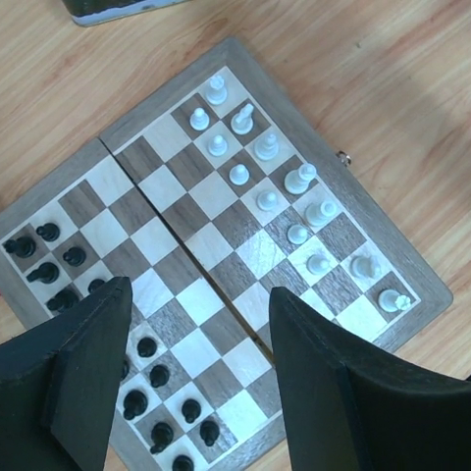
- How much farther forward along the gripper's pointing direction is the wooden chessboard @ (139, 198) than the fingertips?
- 16.8 cm
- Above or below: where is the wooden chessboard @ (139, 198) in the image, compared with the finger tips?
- above
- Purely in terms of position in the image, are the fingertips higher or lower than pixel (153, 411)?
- higher
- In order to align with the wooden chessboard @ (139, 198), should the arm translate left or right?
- left
